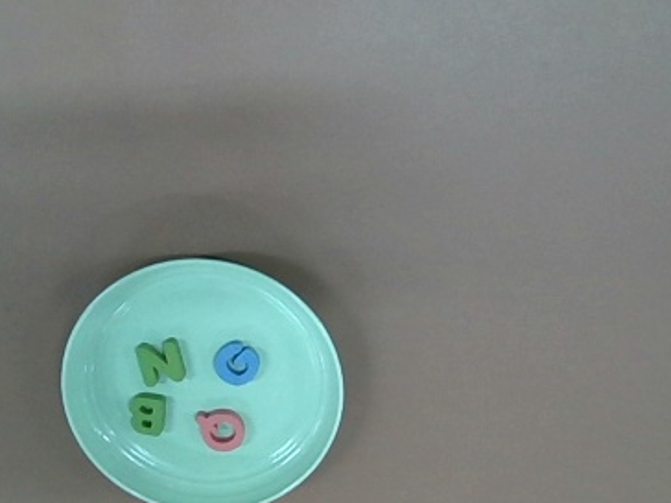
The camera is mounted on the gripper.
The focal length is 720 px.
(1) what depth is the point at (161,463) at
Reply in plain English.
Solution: 53.3 centimeters, roughly.
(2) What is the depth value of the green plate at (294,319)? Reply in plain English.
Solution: I'd say 50.5 centimeters.
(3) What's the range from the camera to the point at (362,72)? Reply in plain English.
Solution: Maybe 46.8 centimeters.
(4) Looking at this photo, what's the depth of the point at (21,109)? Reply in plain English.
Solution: Close to 47.3 centimeters.
